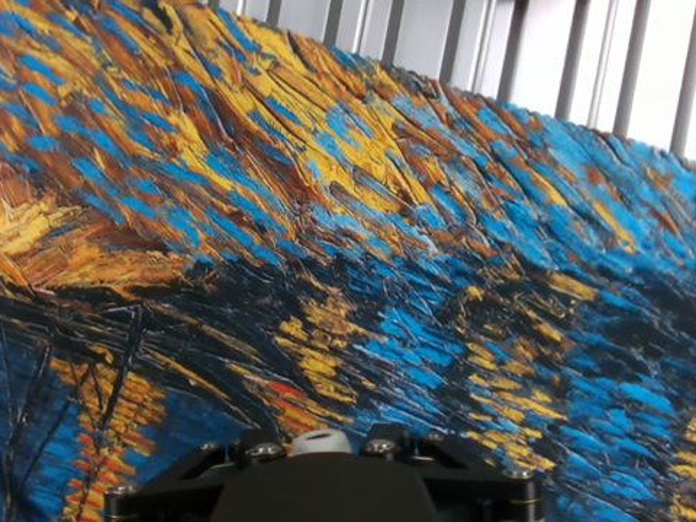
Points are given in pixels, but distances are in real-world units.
The estimated distance from point (580, 419) to point (261, 173) is 28cm.
The z-distance from the camera to point (483, 244) is 46cm.
A string stretched from point (303, 403) to point (361, 261) would measure 11cm.
Point (63, 197) sits 44cm from the camera.
Point (361, 261) is at a depth of 45cm.
The camera's distance to point (261, 173) comes out to 45cm.
The depth of point (580, 419) is 46cm.
A string stretched from point (228, 311) to point (483, 244) would measure 18cm.
